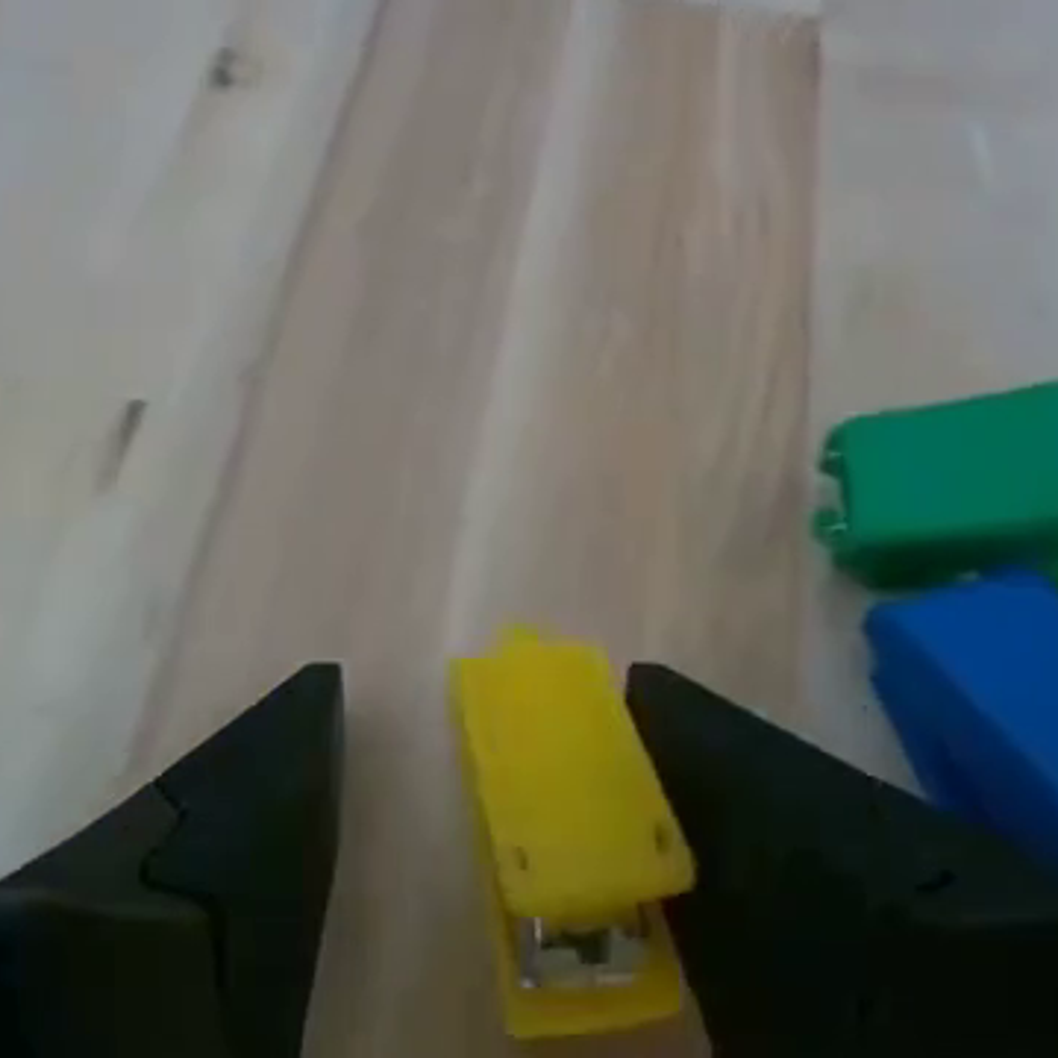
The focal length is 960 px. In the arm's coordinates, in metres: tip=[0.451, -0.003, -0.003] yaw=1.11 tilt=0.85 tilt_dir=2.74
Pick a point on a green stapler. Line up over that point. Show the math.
Green stapler: at (1027, 468)
Where the gripper would land: (491, 703)
Gap right in the picture ≈ 0.058 m
Gap up in the picture ≈ 0.020 m
Picture right, in the arm's axes = (cos(yaw), sin(yaw)) = (cos(1.11), sin(1.11)) = (0.445, 0.896)
Picture up, in the arm's axes = (-sin(yaw), cos(yaw)) = (-0.896, 0.445)
Move = gap right × picture right + gap up × picture up = 0.058 × (0.445, 0.896) + 0.020 × (-0.896, 0.445) = (0.008, 0.061) m
Goal = tip + move = (0.451, -0.003) + (0.008, 0.061) = (0.459, 0.058) m
Length of the move = √(0.008² + 0.061²) = 0.062 m
Lined up before the move (within 0.02 m)? 0.062 ≥ 0.02, so no
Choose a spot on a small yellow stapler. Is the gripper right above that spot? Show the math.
Small yellow stapler: at (568, 839)
Where the gripper would land: (491, 703)
Gap right in the picture ≈ 0.005 m
Gap up in the picture ≈ -0.019 m
Picture right, in the arm's axes = (cos(yaw), sin(yaw)) = (cos(1.11), sin(1.11)) = (0.445, 0.896)
Picture up, in the arm's axes = (-sin(yaw), cos(yaw)) = (-0.896, 0.445)
Move = gap right × picture right + gap up × picture up = 0.005 × (0.445, 0.896) + (-0.019) × (-0.896, 0.445) = (0.019, -0.004) m
Goal = tip + move = (0.451, -0.003) + (0.019, -0.004) = (0.470, -0.007) m
Length of the move = √(0.019² + (-0.004)²) = 0.019 m
Lined up (within 0.02 m)? 0.019 < 0.02, so yes
